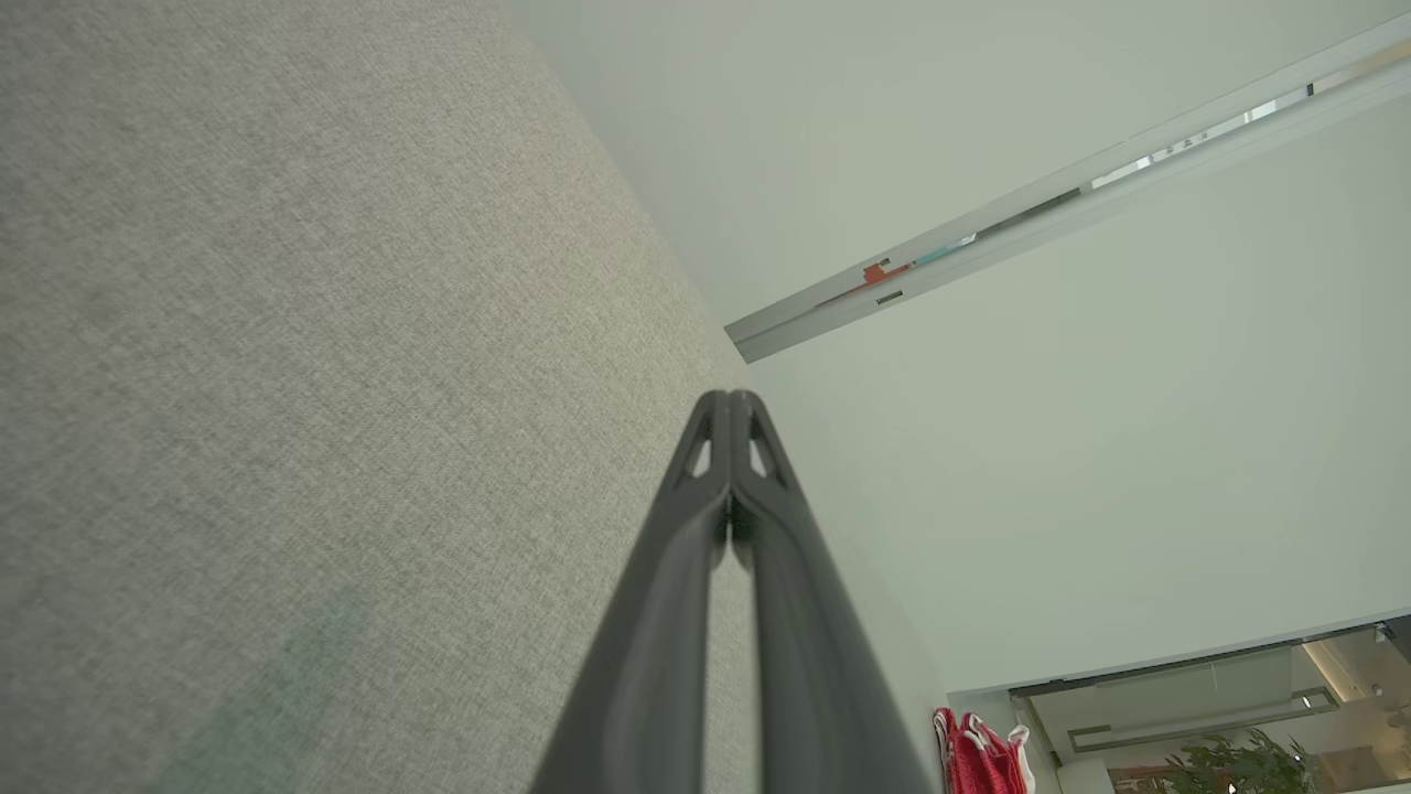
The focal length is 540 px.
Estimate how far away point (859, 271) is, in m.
0.726
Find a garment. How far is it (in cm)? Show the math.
Position in the image: (980, 757)
Endpoints: (940, 750), (1022, 750)
Apparent size = 1022 - 940 = 82 px
Real size ≈ 7.5 cm
Distance = focal length · real size / apparent size = 540 · 7.5 / 82 = 49.4 cm
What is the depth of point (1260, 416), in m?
0.738
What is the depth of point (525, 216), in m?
0.265
